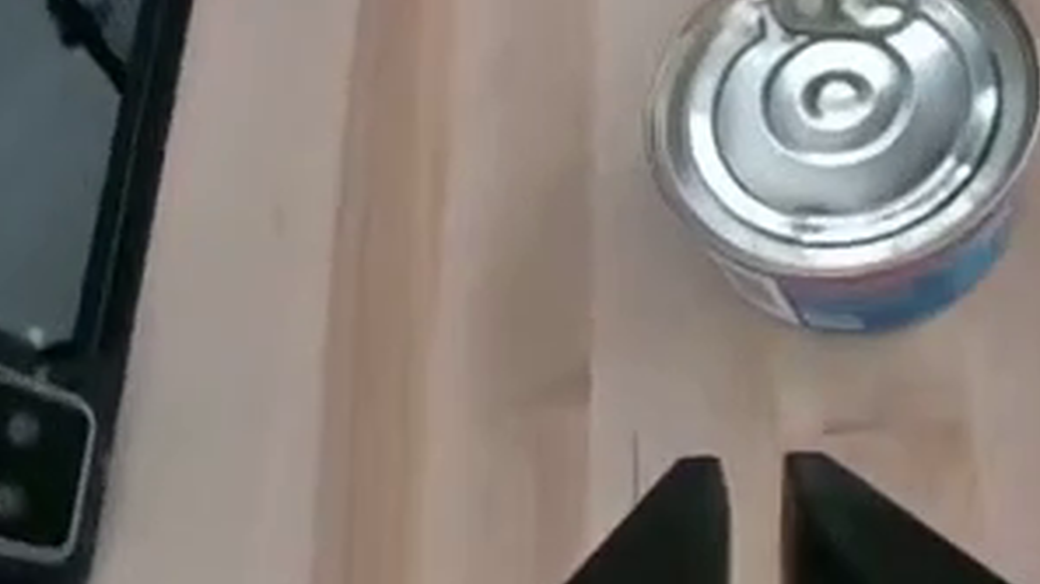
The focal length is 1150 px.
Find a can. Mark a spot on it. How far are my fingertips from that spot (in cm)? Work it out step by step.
Where the fingertips would meet: pixel (772, 518), depth: about 10.9 cm
Can: pixel (845, 110), depth: about 24.8 cm
Ahead = object depth - fingertip depth = 24.8 - 10.9 = 13.9 cm
Right of the fingertips: about 2.9 cm
Down from the fingertips: about -6.5 cm
Distance = sqrt(ahead^2 + right^2 + down^2) = sqrt(13.9^2 + 2.9^2 + (-6.5)^2) = 15.6 cm
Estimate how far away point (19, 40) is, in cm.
164.6
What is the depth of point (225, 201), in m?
0.34
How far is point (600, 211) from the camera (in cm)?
30.2
